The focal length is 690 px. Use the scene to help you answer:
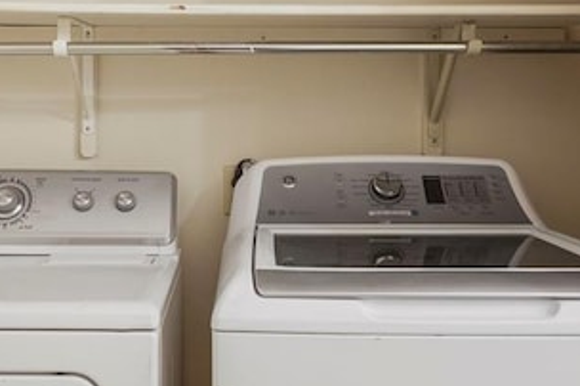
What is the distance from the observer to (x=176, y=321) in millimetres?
1419

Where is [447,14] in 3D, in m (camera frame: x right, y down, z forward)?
(0.31, -0.36, 1.38)

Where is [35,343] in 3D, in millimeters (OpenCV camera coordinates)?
(-370, 216, 985)

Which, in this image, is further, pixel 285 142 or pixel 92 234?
pixel 285 142

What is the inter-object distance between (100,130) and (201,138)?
25cm

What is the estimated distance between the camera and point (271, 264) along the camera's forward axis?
114 centimetres

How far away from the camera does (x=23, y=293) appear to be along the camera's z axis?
1.06 m

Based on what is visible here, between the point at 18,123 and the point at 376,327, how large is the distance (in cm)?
105

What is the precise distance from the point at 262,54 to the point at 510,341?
0.81 m

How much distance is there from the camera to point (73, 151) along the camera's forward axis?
1.64 meters

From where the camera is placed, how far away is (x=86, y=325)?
0.99 m

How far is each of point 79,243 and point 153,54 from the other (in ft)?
1.45

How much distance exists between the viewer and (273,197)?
1.48m

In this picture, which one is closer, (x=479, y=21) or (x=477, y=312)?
(x=477, y=312)

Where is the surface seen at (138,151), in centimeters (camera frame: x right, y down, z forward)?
(-37, -10, 166)

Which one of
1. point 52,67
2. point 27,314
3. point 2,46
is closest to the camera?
point 27,314

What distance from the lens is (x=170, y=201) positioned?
4.80 feet

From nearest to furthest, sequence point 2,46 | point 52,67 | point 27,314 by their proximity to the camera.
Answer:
point 27,314 → point 2,46 → point 52,67

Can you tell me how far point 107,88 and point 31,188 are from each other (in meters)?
0.33

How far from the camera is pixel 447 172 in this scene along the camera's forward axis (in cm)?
155

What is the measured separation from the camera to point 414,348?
1039mm

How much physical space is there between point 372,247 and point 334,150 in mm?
447
